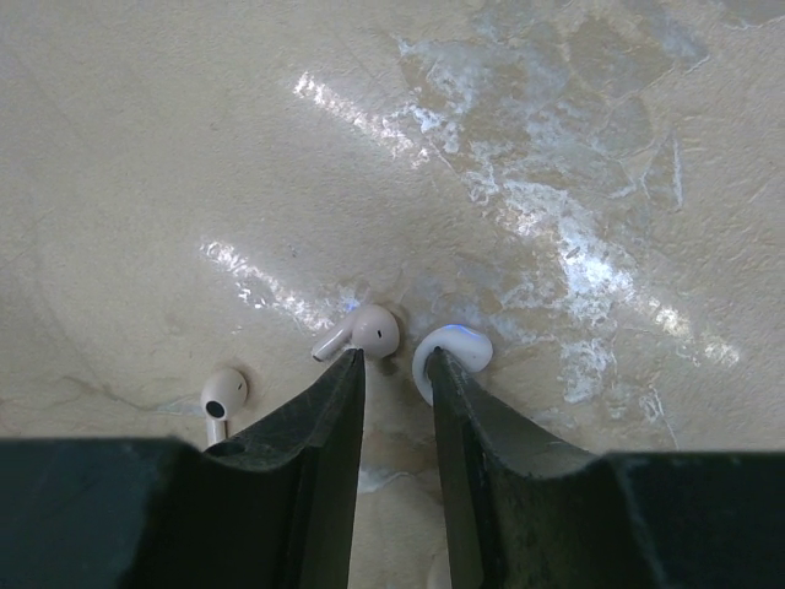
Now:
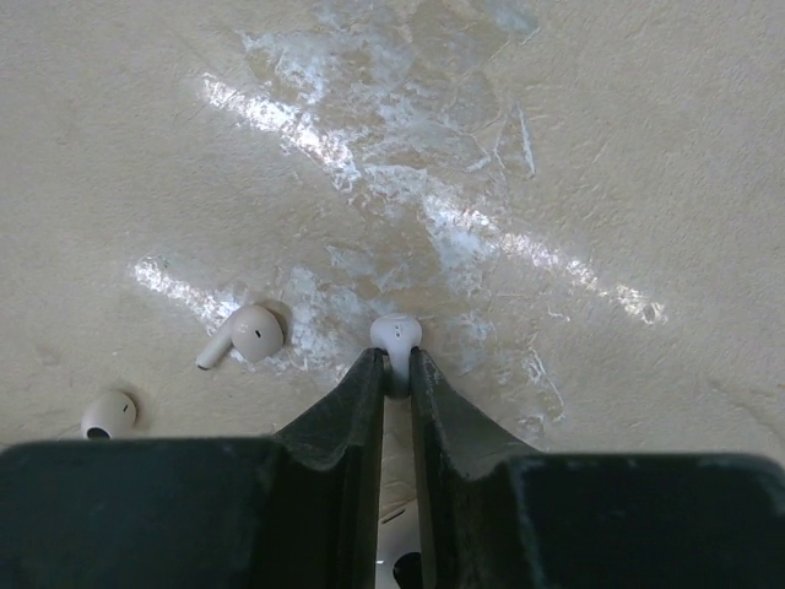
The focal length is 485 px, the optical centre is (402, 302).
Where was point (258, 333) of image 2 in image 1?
[379, 333]
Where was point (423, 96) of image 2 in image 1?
[574, 116]
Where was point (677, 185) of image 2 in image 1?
out of view
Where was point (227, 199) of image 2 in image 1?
[362, 198]
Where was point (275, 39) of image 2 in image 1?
[430, 47]
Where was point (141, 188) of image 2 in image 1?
[281, 178]
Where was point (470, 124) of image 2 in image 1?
[619, 150]
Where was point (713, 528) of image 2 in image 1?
on the gripper
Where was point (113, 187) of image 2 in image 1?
[255, 174]
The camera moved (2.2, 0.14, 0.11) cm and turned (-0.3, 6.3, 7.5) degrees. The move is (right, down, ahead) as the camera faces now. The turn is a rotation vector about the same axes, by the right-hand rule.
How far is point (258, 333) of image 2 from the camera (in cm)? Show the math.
In image 1: (379, 333)
Lens distortion: small
With the camera's turn undone = (379, 333) rotated by (0.3, -6.3, -7.5) degrees = (329, 337)
Shift in x = 329 − 258 = 71 px
Pixels from centre = 329 − 402 = -73 px
Depth = (focal length × move right − pixels from centre × move ahead) ÷ shift = (485 × 2.2 − (-73) × 0.11) ÷ 71 = (1067 − (-8.03)) ÷ 71 = 1075.03 ÷ 71 = 15.1 cm
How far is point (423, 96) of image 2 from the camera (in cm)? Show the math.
In image 1: (574, 116)
Lens distortion: small
With the camera's turn undone = (574, 116) rotated by (0.3, -6.3, -7.5) degrees = (492, 102)
Shift in x = 492 − 423 = 69 px
Pixels from centre = 492 − 402 = 90 px
Depth = (focal length × move right − pixels from centre × move ahead) ÷ shift = (485 × 2.2 − 90 × 0.11) ÷ 69 = (1067 − 9.9) ÷ 69 = 1057.1 ÷ 69 = 15.3 cm
